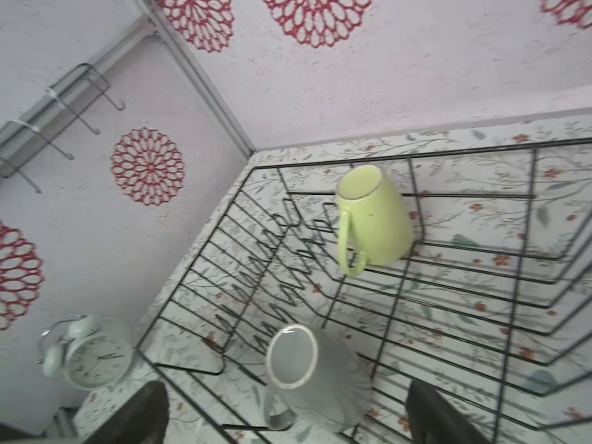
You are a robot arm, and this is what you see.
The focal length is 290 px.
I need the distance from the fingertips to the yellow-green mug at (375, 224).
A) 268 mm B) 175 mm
A
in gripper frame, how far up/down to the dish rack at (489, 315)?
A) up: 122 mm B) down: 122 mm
B
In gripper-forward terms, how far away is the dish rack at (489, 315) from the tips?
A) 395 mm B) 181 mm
B
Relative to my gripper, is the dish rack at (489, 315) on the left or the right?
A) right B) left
A
